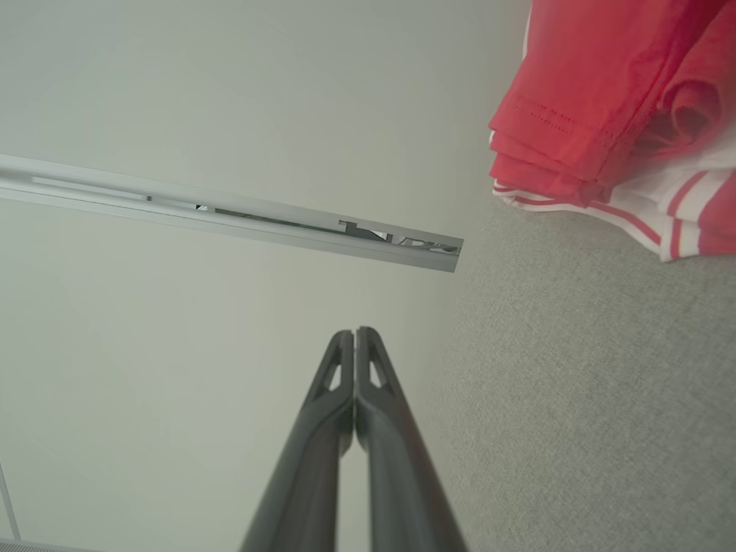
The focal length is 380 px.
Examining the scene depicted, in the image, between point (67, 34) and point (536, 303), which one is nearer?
point (536, 303)

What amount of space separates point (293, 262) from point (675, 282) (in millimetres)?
643

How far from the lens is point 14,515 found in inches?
30.59

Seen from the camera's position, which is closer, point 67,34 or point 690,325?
point 690,325

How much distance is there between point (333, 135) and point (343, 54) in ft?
0.410

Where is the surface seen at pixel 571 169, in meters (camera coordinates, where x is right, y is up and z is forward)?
(0.098, 0.051, 0.188)

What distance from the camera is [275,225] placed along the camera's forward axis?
0.726 metres

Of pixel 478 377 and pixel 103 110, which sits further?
pixel 103 110

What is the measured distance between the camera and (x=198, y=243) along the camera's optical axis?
723 millimetres

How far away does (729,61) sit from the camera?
13.7cm

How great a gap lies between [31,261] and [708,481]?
96.5cm

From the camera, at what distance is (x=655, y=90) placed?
16.6cm

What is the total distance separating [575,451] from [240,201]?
0.665 m

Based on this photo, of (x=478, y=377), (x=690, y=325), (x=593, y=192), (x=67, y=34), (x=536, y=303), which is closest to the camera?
(x=690, y=325)

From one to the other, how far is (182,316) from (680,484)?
2.583ft

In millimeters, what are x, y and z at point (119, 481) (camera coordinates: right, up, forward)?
(-584, -484, 818)

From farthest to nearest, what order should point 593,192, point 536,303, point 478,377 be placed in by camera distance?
point 478,377 → point 536,303 → point 593,192

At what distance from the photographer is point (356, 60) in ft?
2.150

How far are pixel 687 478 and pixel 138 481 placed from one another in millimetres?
1037

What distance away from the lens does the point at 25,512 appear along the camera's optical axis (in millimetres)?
785

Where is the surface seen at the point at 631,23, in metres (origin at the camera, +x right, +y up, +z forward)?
(0.114, 0.110, 0.172)

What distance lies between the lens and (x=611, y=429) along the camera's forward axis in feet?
0.560

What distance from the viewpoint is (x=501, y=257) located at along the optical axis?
32.5 centimetres
